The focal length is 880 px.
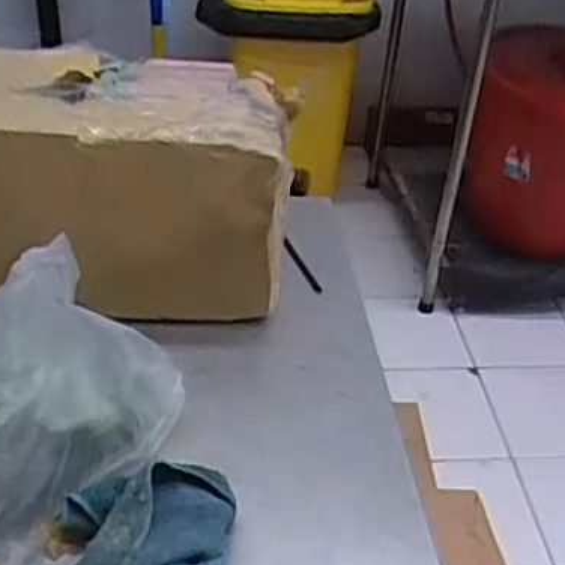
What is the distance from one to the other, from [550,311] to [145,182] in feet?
5.558

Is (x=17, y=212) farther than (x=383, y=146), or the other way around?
(x=383, y=146)

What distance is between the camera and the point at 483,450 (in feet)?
6.122

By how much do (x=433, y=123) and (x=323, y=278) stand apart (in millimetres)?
1940

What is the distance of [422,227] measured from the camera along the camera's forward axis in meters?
2.322

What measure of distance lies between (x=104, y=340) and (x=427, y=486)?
768mm

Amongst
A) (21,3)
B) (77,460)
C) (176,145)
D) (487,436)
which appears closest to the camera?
(77,460)

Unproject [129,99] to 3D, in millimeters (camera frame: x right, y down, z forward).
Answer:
(-145, -172, 873)

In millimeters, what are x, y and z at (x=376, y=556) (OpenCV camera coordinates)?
(75, 218, 677)

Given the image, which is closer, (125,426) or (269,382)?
(125,426)

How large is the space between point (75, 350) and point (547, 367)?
1.628 meters

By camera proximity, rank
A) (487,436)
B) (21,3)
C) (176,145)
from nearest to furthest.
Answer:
(176,145), (487,436), (21,3)

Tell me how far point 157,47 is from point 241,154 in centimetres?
202.0

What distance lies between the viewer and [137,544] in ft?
2.011

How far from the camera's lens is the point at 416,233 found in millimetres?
2319

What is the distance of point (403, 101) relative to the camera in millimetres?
2669

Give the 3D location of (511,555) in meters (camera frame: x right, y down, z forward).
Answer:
(0.454, 0.539, 1.680)

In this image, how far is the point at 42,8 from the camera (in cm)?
263.1

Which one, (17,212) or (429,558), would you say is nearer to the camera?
(429,558)

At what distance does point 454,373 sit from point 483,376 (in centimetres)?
7.3

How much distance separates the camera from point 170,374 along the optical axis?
0.736 metres

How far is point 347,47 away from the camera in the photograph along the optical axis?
7.435ft

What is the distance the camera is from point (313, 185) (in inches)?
111.50
